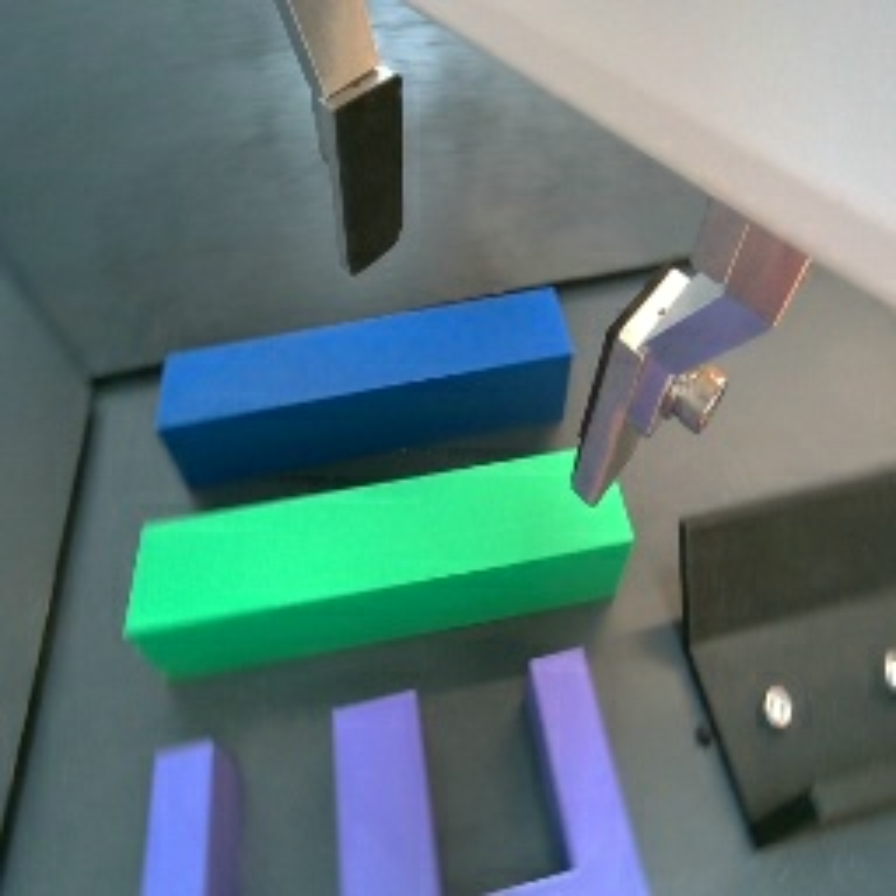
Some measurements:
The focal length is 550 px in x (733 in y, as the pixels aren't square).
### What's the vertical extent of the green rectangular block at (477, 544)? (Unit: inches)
About 1.4 inches

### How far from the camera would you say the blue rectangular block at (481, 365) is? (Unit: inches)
About 10.3 inches

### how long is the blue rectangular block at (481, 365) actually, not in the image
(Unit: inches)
About 7.7 inches

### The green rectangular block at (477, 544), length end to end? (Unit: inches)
About 7.8 inches

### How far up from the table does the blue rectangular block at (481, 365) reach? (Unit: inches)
About 1.5 inches

